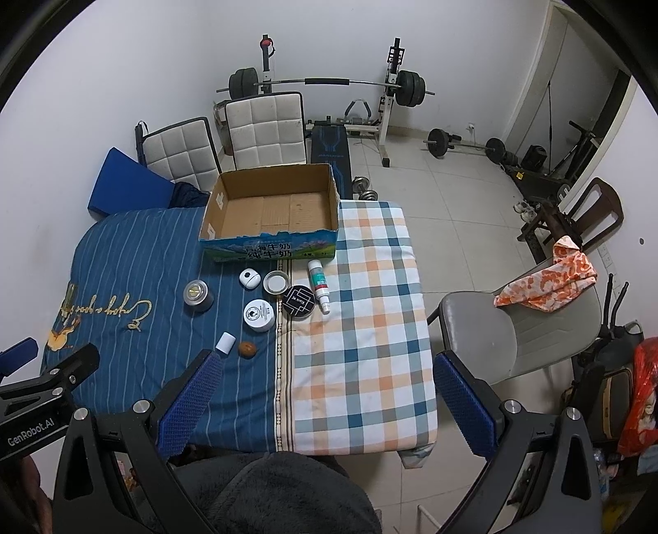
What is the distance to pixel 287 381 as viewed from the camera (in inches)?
19.33

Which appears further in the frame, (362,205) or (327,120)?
(327,120)

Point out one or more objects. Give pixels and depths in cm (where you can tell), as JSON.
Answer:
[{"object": "pale tiled floor", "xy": [444, 214], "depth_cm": 167.1}, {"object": "orange patterned cloth", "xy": [547, 284]}, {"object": "barbell rack", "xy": [329, 81], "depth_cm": 144.5}, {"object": "grey chair", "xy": [494, 325], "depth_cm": 84.6}]

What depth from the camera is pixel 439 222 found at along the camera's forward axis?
1626 mm

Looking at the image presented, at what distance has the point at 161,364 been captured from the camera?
1.605ft

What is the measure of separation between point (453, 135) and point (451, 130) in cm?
7.1

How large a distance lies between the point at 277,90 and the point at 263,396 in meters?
2.199

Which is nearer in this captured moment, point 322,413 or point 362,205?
point 322,413

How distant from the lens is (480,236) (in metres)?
1.586

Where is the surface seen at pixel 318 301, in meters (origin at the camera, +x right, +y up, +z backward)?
(-0.021, -0.054, -0.579)

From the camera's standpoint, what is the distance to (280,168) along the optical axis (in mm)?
659

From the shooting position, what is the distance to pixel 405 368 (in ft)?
1.675

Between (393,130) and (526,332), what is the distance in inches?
84.10

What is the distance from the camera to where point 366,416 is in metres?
0.461

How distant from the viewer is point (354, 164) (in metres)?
1.902

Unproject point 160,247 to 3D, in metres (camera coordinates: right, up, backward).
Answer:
(-0.508, 0.092, -0.644)

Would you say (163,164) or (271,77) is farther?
(271,77)

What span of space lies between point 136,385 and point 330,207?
0.716 m
